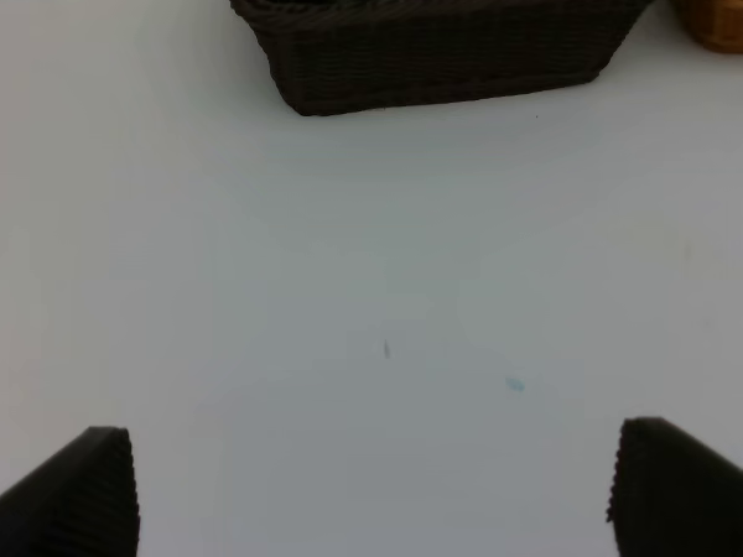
Prompt: Which way is the dark brown basket near (x=515, y=37), left or right of the gripper jaws?
Response: right

Prompt: Going 7 inches along the direction the fingers point: short of the dark brown basket near (x=515, y=37) still?
Response: yes

